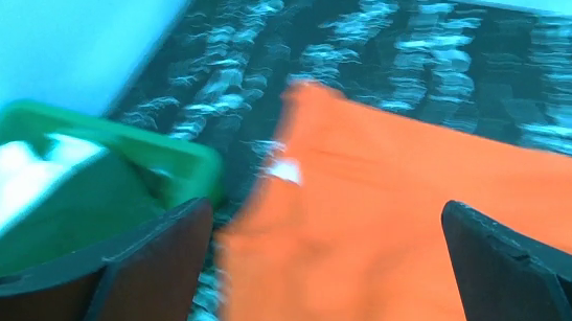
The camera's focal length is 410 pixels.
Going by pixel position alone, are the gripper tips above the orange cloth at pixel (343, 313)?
Yes.
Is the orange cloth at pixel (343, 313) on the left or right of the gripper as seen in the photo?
Looks like right.
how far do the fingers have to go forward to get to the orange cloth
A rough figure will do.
41 millimetres more.
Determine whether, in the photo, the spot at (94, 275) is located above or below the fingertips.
In the photo, the spot at (94, 275) is below the fingertips.
